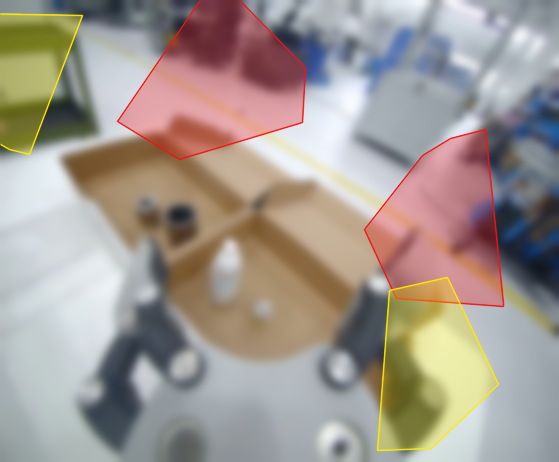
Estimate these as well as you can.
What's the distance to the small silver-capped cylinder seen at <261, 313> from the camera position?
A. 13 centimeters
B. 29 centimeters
B. 29 centimeters
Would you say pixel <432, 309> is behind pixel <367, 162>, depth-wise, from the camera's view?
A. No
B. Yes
A. No
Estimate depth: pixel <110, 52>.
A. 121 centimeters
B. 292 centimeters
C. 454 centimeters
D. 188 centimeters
B. 292 centimeters
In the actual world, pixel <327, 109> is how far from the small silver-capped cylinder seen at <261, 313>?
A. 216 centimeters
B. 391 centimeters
B. 391 centimeters
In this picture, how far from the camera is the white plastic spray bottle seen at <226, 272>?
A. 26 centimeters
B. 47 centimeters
A. 26 centimeters
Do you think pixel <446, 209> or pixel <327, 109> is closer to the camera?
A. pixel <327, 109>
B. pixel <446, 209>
B. pixel <446, 209>
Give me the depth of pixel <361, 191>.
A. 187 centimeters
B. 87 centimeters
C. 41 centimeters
A. 187 centimeters
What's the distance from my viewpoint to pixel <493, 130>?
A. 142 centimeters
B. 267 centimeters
B. 267 centimeters
